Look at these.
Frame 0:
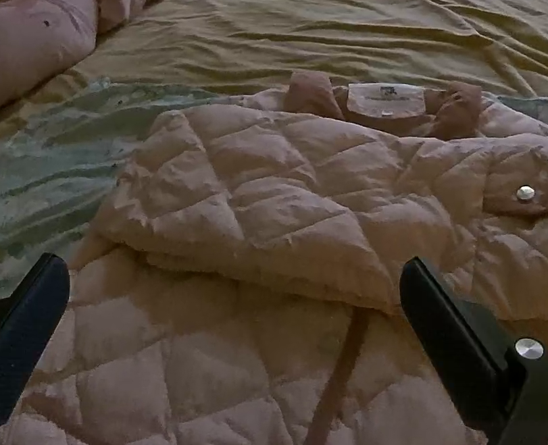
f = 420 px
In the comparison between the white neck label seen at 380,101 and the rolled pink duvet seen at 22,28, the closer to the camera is the white neck label.
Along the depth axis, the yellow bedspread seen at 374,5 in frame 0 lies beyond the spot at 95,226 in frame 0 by 357 mm.
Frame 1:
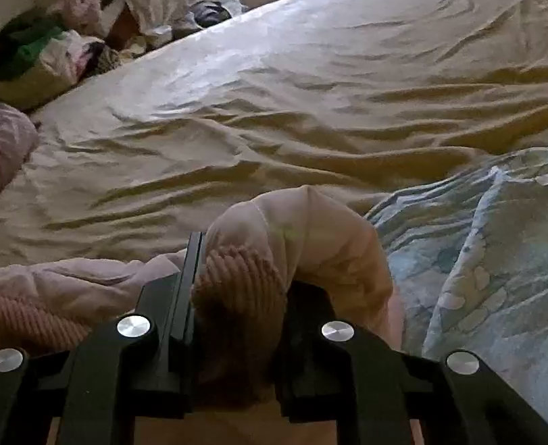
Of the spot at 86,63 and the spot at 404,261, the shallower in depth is the spot at 404,261.
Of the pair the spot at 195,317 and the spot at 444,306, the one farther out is the spot at 444,306.
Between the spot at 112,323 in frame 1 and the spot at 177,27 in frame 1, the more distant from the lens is the spot at 177,27 in frame 1.
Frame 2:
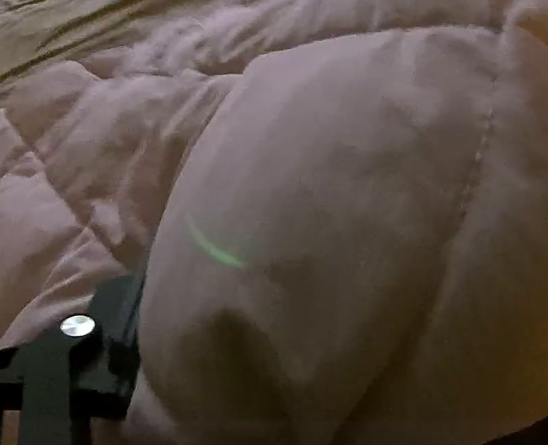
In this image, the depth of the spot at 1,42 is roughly 687 mm.
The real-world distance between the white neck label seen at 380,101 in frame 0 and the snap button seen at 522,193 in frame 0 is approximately 229 mm.
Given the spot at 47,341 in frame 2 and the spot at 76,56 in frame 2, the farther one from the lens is the spot at 76,56 in frame 2.
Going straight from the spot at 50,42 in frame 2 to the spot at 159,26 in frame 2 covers 258 mm.
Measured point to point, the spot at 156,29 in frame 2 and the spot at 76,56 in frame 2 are 137 mm apart.
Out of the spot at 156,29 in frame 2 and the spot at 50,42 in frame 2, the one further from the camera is the spot at 50,42 in frame 2.
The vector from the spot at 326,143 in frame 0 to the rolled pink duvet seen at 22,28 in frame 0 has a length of 752 mm.
